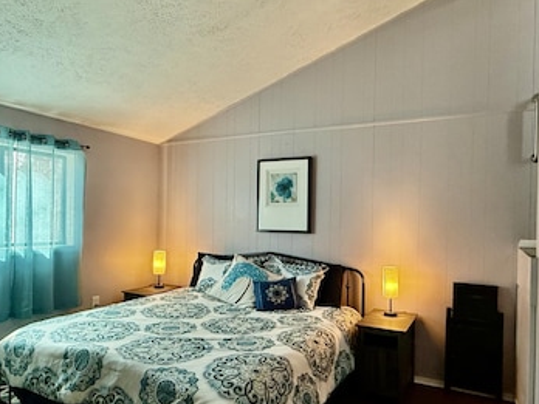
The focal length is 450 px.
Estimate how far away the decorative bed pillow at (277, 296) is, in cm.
341.8
